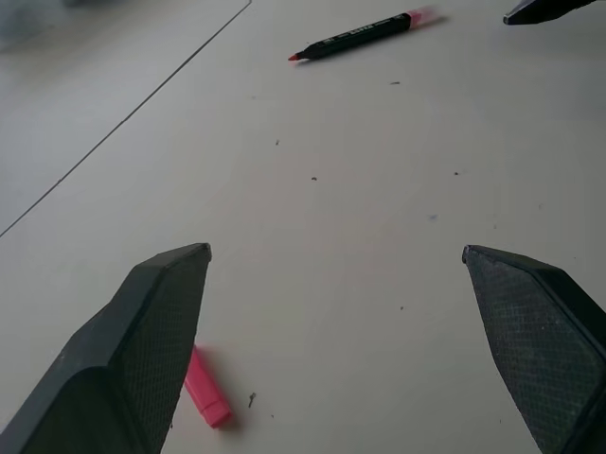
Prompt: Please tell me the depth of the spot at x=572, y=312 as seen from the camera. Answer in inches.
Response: 2.5 in.

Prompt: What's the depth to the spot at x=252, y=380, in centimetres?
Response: 14.6 cm.

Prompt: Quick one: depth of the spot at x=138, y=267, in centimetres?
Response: 7.5 cm.

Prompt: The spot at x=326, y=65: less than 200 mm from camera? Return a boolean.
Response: False

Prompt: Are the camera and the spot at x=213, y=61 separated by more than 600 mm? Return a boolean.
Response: False

